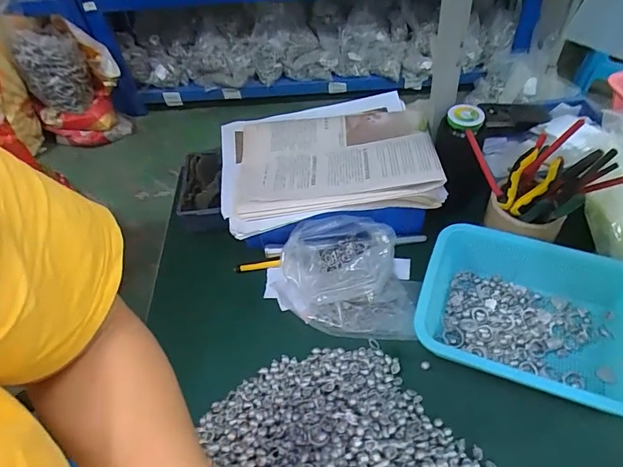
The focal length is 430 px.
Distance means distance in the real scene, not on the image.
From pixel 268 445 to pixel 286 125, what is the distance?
1.514ft

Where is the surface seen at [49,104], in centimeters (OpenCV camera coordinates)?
(-130.8, -64.6, 222.7)

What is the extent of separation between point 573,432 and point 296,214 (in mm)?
406

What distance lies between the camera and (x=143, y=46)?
2539 mm

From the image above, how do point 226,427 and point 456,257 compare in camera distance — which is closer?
point 226,427

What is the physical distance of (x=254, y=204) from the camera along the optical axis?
1.931ft

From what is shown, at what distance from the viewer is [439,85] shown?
1.945 feet

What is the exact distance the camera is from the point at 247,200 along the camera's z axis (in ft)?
1.961

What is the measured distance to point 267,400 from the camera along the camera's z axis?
1.660 feet

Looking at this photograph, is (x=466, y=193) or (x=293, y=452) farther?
(x=466, y=193)

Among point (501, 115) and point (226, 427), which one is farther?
point (501, 115)

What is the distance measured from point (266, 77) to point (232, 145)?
177.0cm

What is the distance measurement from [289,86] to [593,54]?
1.413m

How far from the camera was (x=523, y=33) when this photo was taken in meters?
1.687

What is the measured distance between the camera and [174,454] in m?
0.307

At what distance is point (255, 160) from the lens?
2.158 feet

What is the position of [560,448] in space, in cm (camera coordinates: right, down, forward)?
(26.8, 23.1, 45.7)

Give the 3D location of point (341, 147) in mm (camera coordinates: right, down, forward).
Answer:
(45, -131, 647)

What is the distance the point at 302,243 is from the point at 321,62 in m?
1.767

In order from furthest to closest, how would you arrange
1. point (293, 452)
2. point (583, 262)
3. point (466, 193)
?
1. point (466, 193)
2. point (583, 262)
3. point (293, 452)

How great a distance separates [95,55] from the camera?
2316mm

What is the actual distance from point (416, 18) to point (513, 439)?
5.915 feet

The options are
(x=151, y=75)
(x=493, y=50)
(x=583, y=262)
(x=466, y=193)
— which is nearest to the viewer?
(x=583, y=262)
